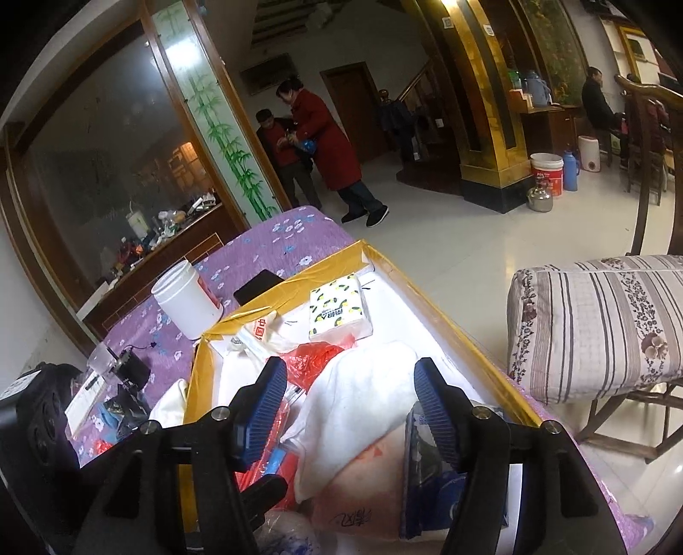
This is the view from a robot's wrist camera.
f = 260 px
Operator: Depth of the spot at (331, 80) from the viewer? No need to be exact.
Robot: around 344 cm
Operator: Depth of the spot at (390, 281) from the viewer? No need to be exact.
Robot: around 25 cm
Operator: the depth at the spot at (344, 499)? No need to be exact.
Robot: around 11 cm
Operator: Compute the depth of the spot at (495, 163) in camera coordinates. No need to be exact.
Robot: around 147 cm
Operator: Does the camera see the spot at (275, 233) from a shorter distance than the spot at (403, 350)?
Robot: no
